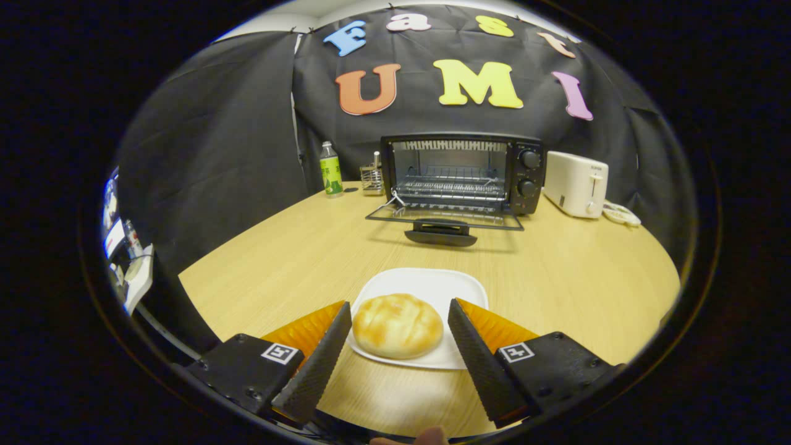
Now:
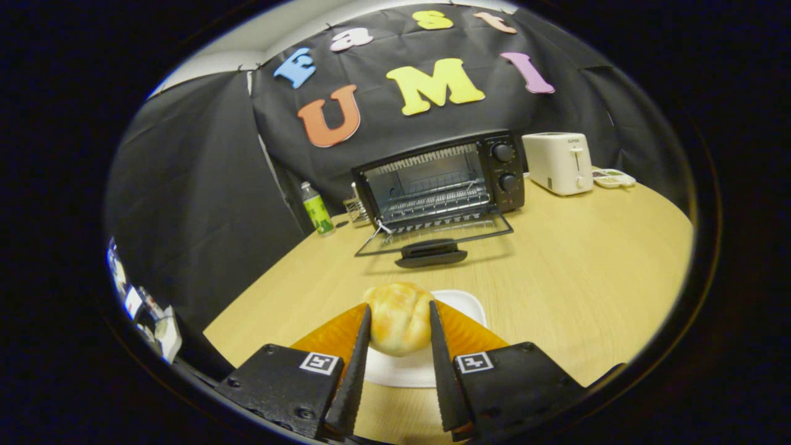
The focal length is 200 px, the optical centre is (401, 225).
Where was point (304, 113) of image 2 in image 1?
[342, 80]
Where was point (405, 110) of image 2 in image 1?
[442, 99]
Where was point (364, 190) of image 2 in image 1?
[388, 159]
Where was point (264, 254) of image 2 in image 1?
[262, 208]
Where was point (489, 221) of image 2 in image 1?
[499, 218]
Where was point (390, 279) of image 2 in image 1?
[393, 251]
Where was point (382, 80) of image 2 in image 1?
[428, 66]
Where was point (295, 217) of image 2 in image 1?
[304, 174]
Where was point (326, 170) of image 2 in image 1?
[348, 136]
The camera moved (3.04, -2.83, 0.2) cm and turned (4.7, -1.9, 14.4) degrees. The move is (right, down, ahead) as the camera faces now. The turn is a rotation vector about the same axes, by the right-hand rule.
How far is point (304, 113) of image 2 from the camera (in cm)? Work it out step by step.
Same point in image 1: (342, 80)
Lens distortion: too large to triangulate
Depth by eye ~ 69.7 cm
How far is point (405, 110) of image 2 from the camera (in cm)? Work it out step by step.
Same point in image 1: (442, 99)
Lens distortion: too large to triangulate
Depth by eye ~ 64.9 cm
